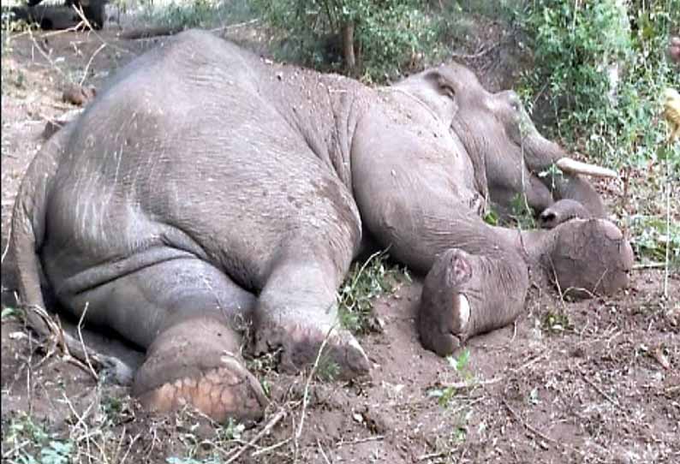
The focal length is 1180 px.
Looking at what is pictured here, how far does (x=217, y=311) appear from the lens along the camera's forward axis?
4.29 meters

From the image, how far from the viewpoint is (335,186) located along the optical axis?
5055mm

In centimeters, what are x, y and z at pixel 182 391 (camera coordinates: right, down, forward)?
(-49, 50, 370)

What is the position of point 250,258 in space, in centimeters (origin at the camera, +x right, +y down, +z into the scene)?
(-34, 10, 454)

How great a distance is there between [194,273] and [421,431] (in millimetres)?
1089

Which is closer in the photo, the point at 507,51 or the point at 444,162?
the point at 444,162

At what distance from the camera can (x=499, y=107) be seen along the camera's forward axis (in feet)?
21.7

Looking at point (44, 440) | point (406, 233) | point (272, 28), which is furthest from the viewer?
point (272, 28)

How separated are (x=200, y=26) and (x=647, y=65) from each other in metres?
3.04

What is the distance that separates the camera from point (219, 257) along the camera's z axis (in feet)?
15.0

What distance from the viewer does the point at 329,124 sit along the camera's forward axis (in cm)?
561

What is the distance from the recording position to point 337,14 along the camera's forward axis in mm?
7336

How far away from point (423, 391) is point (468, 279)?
616mm

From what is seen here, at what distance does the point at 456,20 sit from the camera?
8.14 m

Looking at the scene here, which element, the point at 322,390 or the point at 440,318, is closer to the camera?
the point at 322,390

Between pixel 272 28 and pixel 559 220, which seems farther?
pixel 272 28

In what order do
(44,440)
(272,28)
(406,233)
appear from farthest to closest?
1. (272,28)
2. (406,233)
3. (44,440)

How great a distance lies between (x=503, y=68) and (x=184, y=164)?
168 inches

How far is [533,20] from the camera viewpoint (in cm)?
777

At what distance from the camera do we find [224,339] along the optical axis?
407 cm

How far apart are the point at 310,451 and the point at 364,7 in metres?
4.14

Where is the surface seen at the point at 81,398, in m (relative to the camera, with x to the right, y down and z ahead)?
(-0.85, 0.55, 3.90)

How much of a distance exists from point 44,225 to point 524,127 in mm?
2918
